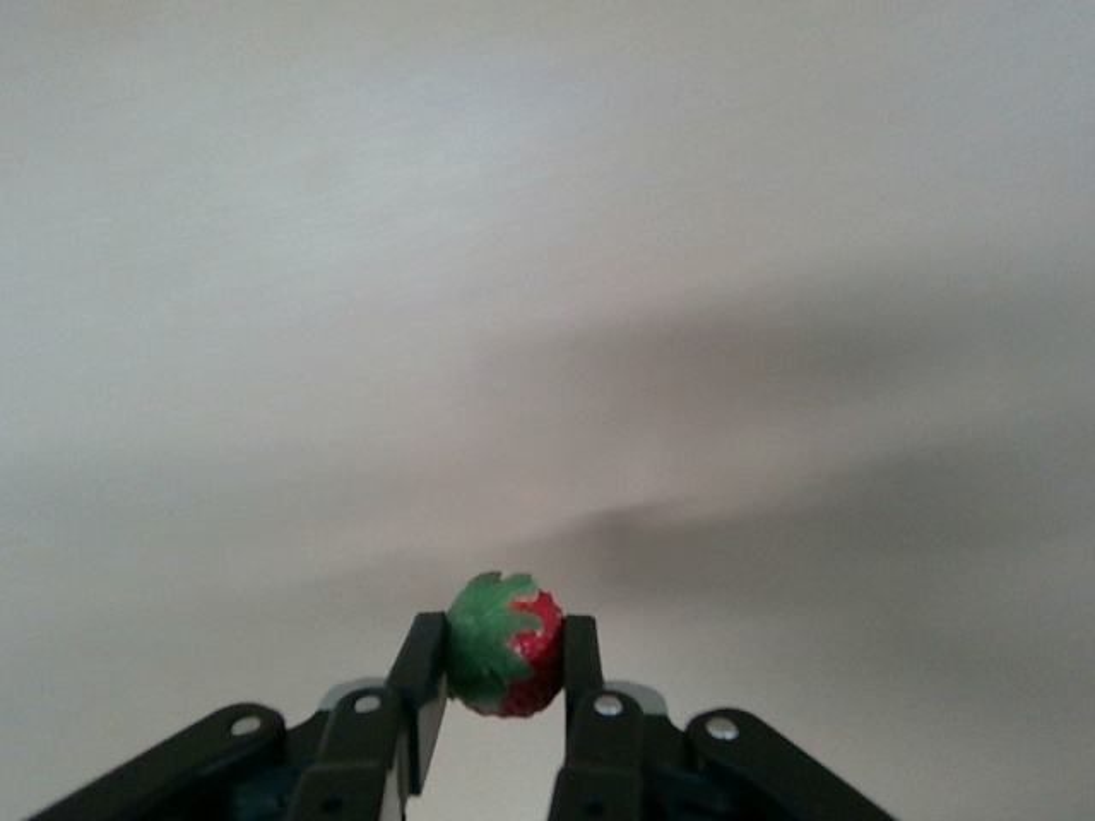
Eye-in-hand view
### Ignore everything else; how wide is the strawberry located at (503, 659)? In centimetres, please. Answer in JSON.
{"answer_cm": 2.4}

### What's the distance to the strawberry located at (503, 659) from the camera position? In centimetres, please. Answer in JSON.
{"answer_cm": 14.0}

